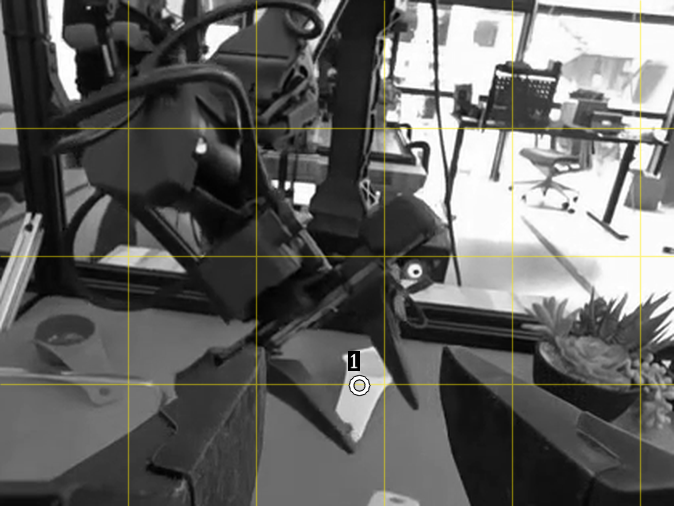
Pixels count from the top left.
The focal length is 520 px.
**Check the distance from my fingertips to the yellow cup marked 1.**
around 40.3 cm

